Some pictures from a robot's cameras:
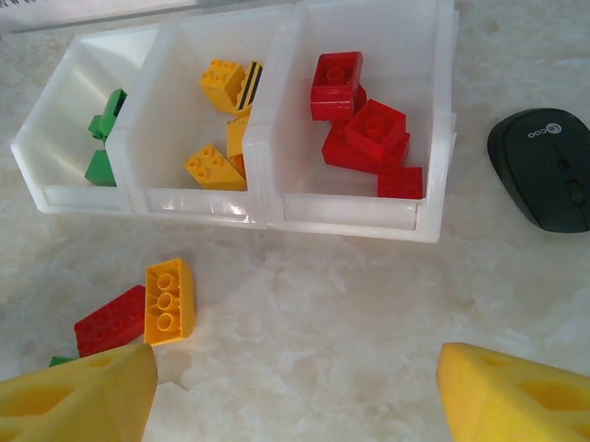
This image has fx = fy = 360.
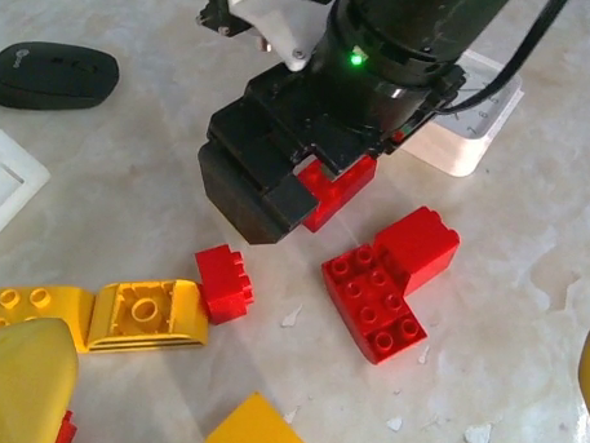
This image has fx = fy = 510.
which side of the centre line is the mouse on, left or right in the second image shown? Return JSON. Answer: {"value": "left"}
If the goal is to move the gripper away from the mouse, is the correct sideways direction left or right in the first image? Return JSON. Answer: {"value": "left"}
